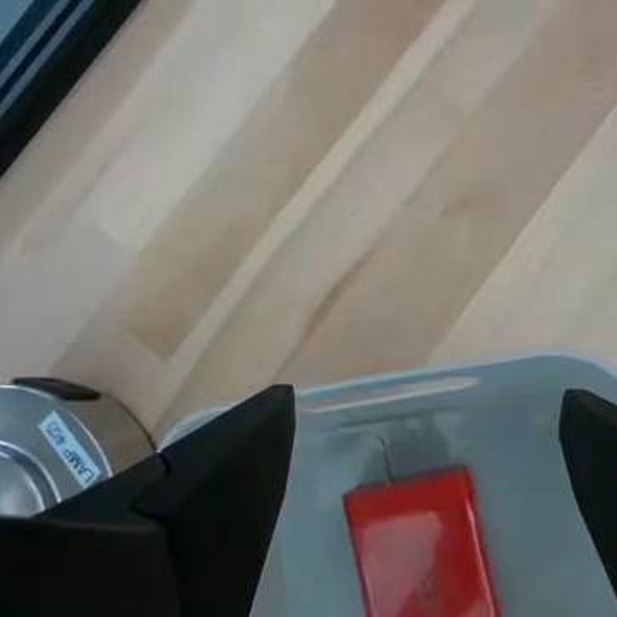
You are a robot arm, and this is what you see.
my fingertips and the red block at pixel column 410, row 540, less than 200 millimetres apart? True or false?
true
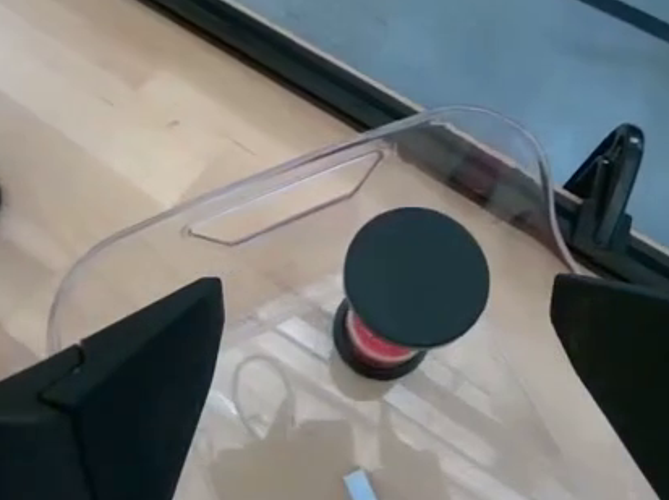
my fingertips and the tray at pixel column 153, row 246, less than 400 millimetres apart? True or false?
true
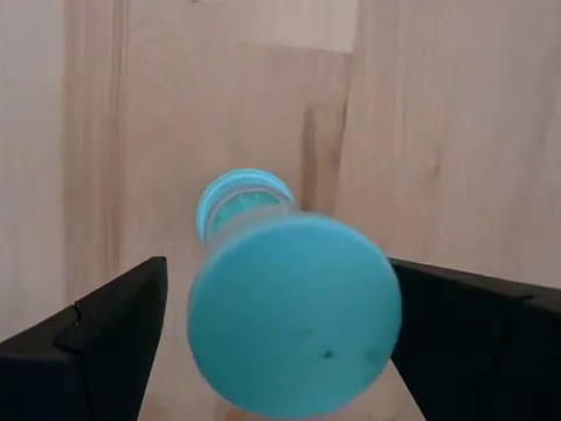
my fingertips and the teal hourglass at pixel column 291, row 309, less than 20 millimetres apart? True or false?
false
